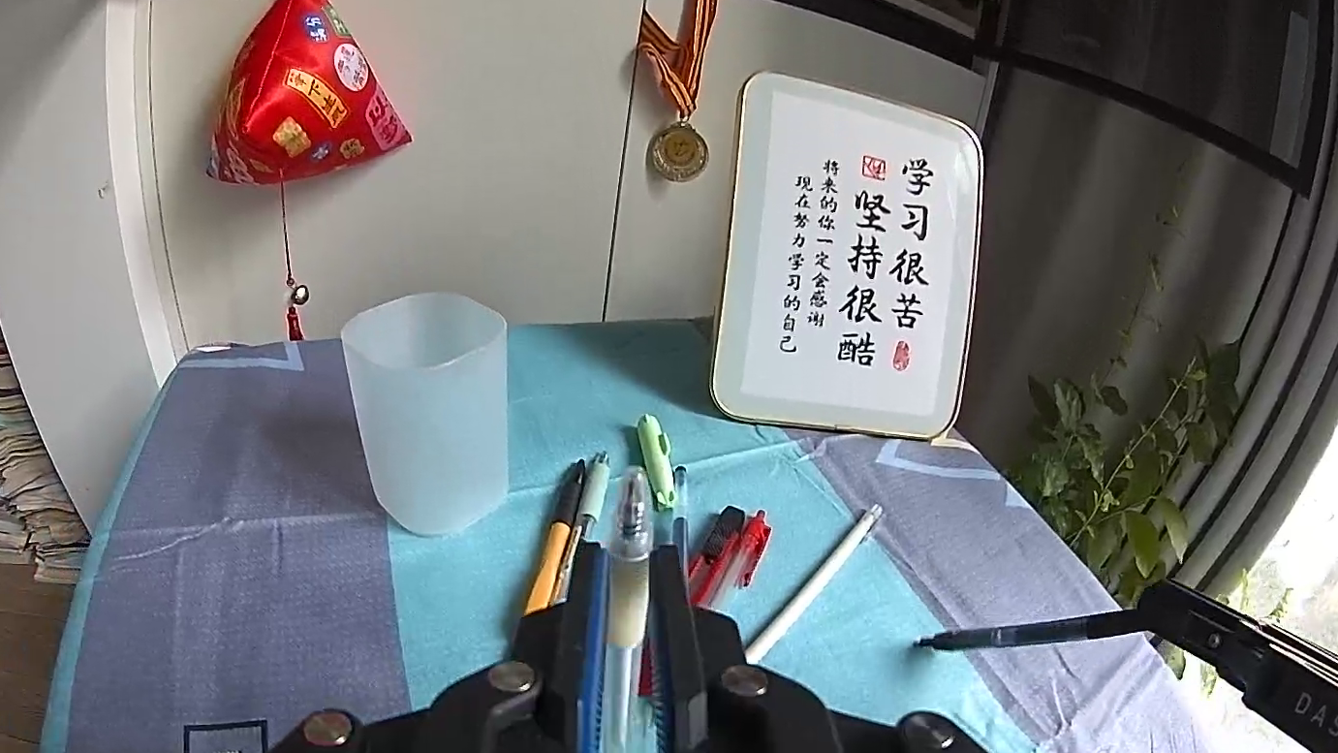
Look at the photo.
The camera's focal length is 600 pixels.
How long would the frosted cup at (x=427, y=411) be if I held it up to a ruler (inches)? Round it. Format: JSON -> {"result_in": 5}
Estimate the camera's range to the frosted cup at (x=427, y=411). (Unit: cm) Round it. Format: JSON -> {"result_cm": 23}
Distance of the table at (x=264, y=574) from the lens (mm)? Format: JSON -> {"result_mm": 235}
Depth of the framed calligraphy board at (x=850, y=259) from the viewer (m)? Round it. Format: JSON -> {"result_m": 0.38}
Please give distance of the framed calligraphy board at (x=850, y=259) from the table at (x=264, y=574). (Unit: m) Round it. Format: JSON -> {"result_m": 0.39}
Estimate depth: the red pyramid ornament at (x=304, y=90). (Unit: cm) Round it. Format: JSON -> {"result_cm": 36}
